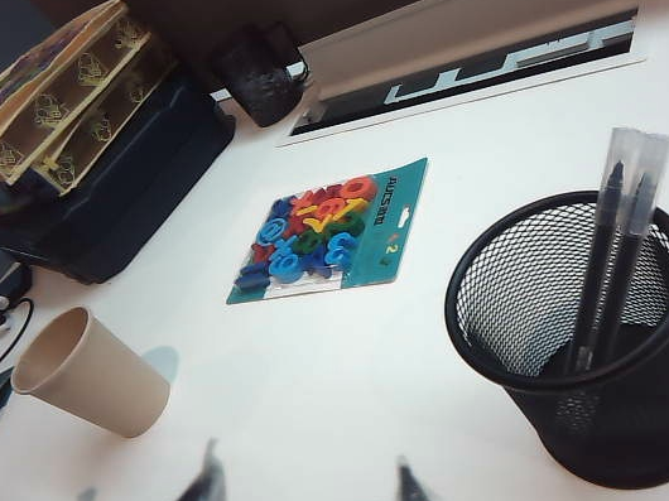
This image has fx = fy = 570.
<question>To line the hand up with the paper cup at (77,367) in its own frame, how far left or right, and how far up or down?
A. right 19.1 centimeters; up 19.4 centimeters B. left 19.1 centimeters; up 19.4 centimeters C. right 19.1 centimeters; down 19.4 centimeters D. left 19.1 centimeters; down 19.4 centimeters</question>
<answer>D</answer>
